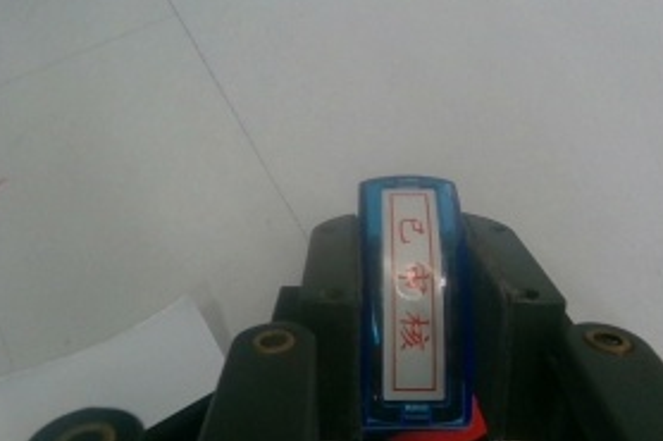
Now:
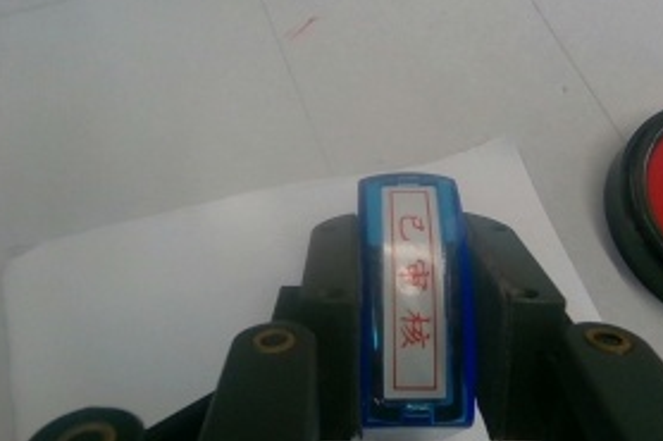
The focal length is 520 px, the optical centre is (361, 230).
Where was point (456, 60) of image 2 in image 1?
[152, 202]
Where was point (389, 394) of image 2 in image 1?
moved
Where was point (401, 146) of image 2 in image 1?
[89, 314]
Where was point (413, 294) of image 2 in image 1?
moved
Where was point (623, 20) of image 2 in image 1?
[331, 125]
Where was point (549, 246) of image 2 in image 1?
hidden
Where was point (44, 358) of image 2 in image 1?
out of view
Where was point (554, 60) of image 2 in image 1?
[256, 185]
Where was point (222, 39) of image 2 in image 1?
out of view
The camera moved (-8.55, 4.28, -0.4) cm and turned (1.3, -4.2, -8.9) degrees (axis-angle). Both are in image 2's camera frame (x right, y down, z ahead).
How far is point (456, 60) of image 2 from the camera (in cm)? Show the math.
Match in image 1: (152, 202)
Lens distortion: small
Corrected for the turn = (152, 202) rotated by (-1.3, 4.2, 8.9) degrees = (201, 186)
Disparity in x = 201 − 456 = -255 px
Pixels from centre = 201 − 361 = -160 px
Depth = (focal length × move right − pixels from centre × move ahead) / disparity = (520 × (-8.55) − (-160) × (-0.4)) / (-255) = (-4446 − 64) / (-255) = -4510 / (-255) = 17.7 cm
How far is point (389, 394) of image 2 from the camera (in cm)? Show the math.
Match in image 1: it moved, so can't triangulate
Depth ≈ 8.3 cm
